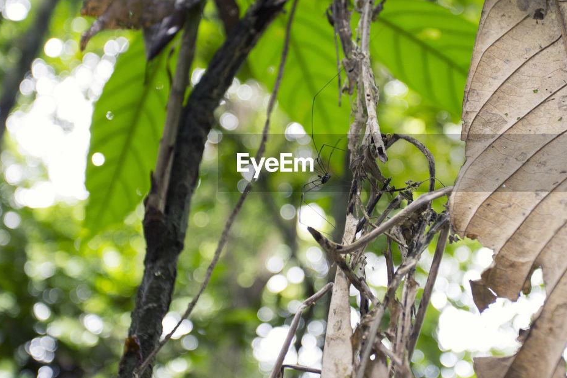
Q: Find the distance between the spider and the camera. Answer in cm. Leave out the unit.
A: 29.6
